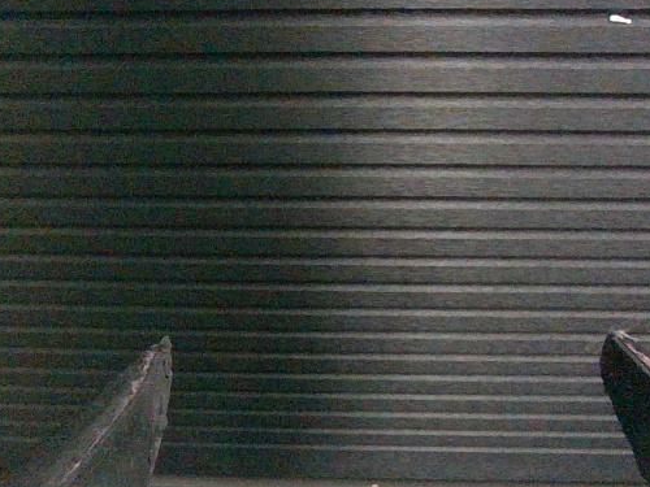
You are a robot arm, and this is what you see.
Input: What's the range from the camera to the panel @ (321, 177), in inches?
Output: 13.3 in.
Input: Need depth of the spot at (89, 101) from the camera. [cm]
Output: 31.4 cm.
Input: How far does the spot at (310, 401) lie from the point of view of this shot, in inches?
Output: 17.8 in.
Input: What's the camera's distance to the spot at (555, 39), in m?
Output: 0.287 m.
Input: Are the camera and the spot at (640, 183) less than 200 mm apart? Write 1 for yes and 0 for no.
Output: 0
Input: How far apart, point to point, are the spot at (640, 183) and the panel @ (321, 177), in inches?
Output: 8.2 in.
